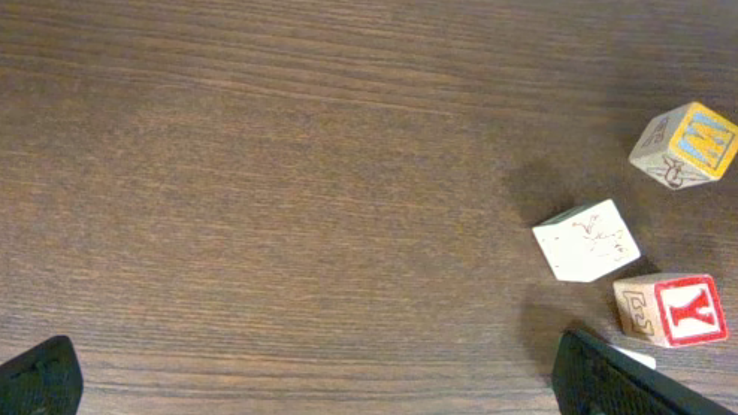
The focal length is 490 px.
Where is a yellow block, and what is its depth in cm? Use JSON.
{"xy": [710, 136], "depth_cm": 23.9}
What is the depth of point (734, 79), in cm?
27.9
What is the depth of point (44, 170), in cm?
26.4
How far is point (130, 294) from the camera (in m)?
0.253
